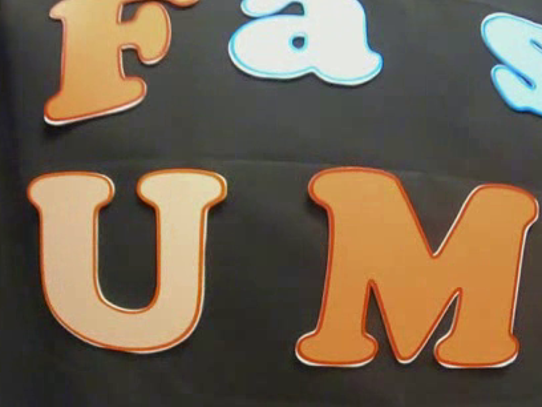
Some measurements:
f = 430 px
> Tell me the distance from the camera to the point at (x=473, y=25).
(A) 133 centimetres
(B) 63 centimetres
(B)
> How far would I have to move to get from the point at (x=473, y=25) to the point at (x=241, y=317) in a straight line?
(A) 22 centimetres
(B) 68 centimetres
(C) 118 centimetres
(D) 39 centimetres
(B)
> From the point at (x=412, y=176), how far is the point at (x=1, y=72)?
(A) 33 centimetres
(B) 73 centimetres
(B)
